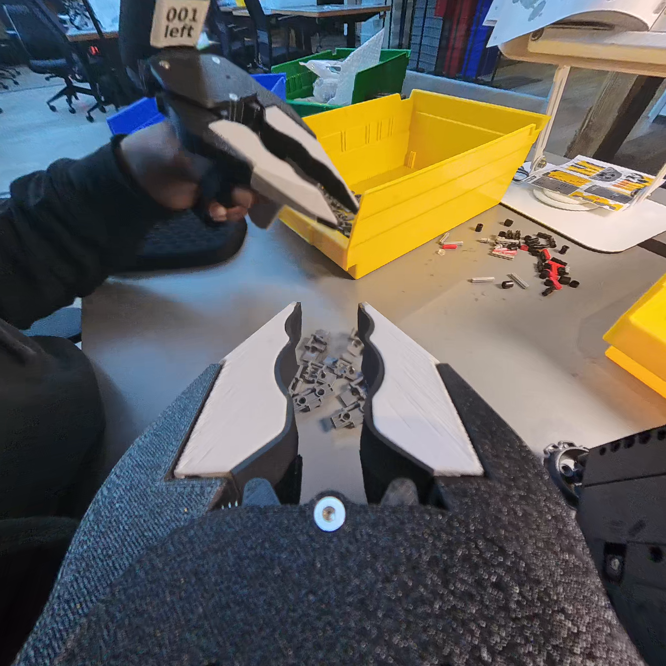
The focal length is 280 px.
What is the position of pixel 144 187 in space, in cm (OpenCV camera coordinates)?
(-15.9, -12.3, 23.6)

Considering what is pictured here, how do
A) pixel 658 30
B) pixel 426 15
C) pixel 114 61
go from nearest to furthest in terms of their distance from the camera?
pixel 658 30, pixel 114 61, pixel 426 15

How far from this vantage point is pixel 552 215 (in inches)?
14.55

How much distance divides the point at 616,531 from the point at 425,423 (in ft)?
0.350

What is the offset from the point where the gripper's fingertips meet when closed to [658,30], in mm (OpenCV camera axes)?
(289, -254, 95)

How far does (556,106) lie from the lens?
0.366m

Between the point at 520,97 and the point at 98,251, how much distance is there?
447.0 cm

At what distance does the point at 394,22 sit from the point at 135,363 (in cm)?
605.9

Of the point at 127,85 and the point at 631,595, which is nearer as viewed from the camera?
the point at 631,595

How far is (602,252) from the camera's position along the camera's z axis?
0.322m

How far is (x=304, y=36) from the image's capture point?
9.662 ft

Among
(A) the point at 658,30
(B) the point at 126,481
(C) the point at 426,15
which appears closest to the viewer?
(B) the point at 126,481

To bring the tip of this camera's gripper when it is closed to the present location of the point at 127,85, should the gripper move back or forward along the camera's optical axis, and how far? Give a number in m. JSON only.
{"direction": "forward", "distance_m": 1.897}

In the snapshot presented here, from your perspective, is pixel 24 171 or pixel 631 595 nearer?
pixel 631 595

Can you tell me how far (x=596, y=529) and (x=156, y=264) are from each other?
1.378 feet

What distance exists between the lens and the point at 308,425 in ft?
0.690

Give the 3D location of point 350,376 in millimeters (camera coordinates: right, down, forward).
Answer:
(15, 36, 233)

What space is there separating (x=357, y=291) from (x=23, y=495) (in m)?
0.280

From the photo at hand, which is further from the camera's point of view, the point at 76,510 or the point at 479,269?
the point at 479,269

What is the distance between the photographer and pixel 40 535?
0.137m

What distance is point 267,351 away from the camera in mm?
98

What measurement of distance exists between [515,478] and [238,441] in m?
0.064

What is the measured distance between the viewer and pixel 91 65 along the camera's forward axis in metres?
2.226

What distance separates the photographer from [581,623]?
42 mm

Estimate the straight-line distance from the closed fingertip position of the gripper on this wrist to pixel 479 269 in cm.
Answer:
23.8

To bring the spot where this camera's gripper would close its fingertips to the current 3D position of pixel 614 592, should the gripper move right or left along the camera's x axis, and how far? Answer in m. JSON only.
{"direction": "right", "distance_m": 0.098}

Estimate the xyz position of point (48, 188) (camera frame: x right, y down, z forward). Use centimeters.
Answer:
(-23.7, -12.1, 23.3)
